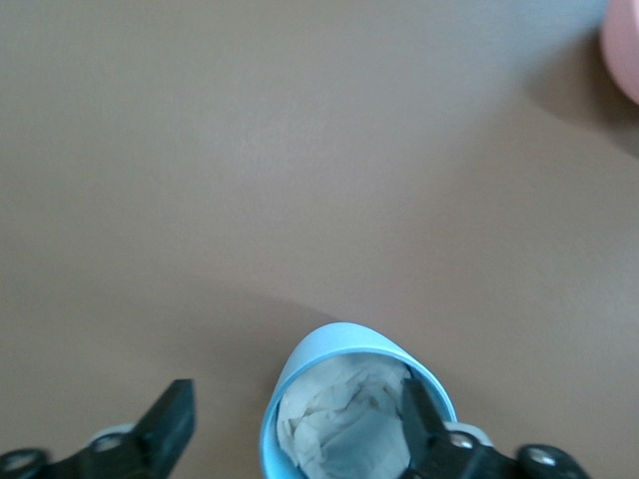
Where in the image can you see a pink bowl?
[624, 45]

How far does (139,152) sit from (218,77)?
2.78 inches

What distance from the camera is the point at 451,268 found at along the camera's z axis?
0.257 metres

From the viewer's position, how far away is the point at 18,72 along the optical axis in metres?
0.246

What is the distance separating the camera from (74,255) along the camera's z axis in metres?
0.248

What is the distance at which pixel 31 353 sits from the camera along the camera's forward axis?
0.247 m

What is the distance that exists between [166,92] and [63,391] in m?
0.205

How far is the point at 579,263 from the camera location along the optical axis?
0.261 m

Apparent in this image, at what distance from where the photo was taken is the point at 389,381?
0.178 m

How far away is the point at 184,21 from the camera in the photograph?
9.85 inches

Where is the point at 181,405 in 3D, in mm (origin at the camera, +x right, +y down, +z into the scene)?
(-51, 58, 139)

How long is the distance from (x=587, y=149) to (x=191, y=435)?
291 millimetres

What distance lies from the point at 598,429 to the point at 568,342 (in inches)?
2.46

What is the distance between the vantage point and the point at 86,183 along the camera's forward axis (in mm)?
248

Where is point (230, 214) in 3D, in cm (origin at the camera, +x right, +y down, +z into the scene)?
(-6.0, -1.9, 25.2)
